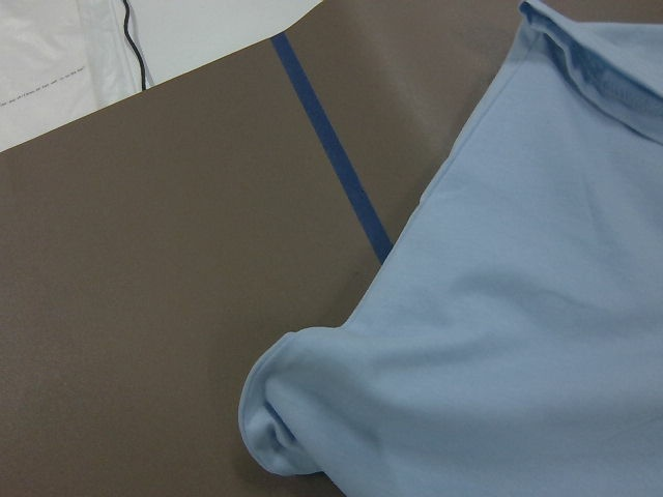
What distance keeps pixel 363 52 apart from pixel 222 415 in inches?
9.08

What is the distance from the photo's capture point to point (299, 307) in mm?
254

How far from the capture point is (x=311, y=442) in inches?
8.98

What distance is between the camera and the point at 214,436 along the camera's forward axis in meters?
0.237

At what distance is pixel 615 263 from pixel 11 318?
1.075 feet

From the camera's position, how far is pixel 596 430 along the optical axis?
214 mm

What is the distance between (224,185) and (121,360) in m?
0.113

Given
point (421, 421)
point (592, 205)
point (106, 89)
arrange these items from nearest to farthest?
point (421, 421) → point (592, 205) → point (106, 89)

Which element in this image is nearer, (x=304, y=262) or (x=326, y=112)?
(x=304, y=262)

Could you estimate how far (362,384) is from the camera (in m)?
0.234

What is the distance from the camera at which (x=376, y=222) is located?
26.4 centimetres

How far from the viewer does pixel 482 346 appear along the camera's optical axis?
0.233 meters

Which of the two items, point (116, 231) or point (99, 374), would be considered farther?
point (116, 231)

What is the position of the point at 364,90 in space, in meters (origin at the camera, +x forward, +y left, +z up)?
(0.295, -0.020, 0.099)

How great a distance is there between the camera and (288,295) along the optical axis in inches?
10.11

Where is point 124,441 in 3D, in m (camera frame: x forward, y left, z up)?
(0.242, 0.104, -0.096)

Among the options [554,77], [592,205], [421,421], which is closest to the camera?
[421,421]

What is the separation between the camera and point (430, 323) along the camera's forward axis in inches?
9.45

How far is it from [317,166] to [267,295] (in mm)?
81

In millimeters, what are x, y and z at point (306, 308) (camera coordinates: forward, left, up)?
(253, 14, -30)

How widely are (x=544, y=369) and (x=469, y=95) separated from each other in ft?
0.522

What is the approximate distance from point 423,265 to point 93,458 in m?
0.194
